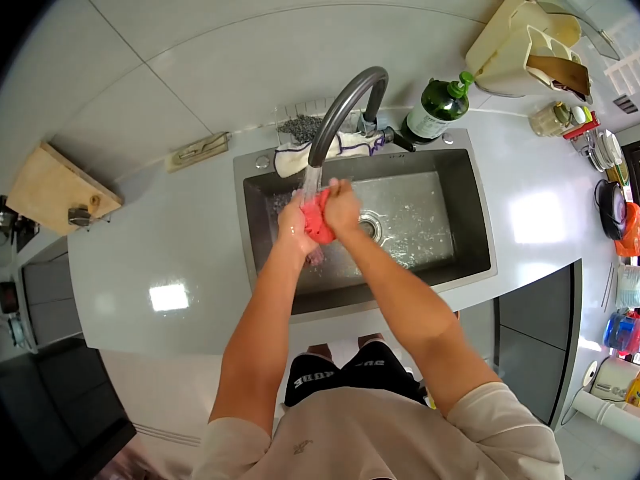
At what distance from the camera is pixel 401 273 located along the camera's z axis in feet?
1.239

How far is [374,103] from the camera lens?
0.390 meters

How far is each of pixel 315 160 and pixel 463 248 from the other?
2.153ft

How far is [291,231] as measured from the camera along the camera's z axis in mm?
439

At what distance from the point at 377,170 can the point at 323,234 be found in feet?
1.360

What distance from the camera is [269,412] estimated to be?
11.22 inches

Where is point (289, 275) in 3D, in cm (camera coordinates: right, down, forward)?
(-5.2, 5.9, 41.1)

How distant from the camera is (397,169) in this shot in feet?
2.534

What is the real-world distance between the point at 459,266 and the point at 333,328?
1002mm

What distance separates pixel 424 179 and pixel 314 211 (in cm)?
51.7

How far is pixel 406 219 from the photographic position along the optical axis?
0.784 meters

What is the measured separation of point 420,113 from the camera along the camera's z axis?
473 mm

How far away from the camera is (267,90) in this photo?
0.571 meters

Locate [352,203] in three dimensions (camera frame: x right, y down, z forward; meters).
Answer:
(0.063, -0.072, 0.476)

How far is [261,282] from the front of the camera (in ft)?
1.300

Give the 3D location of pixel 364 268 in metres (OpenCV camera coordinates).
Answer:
(0.076, 0.049, 0.414)

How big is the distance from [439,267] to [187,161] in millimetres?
859
